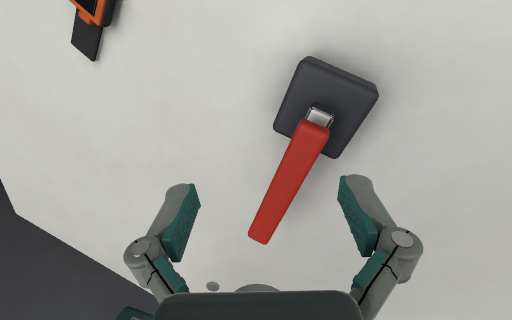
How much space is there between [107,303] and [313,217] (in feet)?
6.253

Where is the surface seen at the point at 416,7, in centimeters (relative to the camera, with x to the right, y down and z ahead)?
(10.2, -9.7, 15.0)

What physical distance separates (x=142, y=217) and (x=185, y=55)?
27.7cm

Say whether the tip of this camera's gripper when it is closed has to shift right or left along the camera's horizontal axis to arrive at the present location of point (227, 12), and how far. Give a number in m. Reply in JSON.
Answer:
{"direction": "left", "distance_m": 0.028}

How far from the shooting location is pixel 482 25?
0.474ft

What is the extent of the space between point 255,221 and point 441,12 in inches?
7.84

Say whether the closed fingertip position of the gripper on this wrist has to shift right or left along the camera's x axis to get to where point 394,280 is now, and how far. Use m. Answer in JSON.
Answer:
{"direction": "right", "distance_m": 0.037}

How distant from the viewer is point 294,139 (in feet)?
0.527

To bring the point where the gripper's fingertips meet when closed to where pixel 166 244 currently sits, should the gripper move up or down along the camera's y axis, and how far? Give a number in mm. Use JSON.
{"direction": "down", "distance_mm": 17}

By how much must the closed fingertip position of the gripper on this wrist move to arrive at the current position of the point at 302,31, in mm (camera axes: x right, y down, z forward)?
(30, -112, 59)

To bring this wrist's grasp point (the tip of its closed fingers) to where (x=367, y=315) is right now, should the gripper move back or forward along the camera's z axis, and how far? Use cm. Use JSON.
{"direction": "back", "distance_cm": 5.3}

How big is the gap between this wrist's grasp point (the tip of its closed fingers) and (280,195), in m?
0.072

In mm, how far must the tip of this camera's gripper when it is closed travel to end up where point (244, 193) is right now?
164

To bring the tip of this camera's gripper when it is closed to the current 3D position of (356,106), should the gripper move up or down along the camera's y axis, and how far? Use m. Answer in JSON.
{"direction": "up", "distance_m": 0.052}

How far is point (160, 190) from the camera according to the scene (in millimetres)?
332

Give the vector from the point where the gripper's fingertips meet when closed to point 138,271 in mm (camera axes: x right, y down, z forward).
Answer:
(-47, 24, -36)

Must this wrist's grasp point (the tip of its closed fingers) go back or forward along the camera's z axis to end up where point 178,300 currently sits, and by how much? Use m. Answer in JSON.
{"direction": "back", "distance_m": 0.082}

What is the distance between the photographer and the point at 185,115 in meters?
0.253

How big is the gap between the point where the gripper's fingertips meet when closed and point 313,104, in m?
0.076

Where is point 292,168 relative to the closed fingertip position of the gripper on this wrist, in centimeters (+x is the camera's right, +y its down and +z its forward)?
(2.1, -0.9, 5.3)
